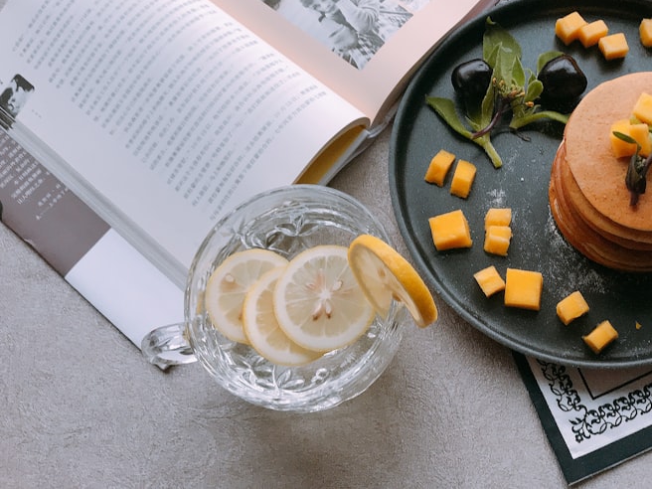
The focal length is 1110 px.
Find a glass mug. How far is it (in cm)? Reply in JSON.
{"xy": [284, 238], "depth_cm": 65.2}
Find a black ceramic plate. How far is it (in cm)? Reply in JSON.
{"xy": [524, 190], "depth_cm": 67.7}
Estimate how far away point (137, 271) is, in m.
0.67
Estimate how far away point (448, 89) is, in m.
0.70
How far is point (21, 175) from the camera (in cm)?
69.7
